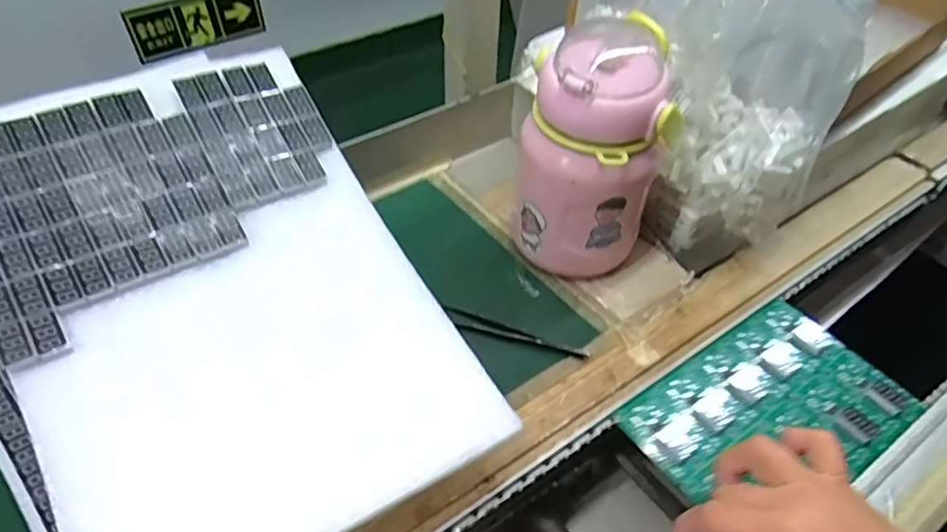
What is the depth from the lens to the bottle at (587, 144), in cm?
43.0
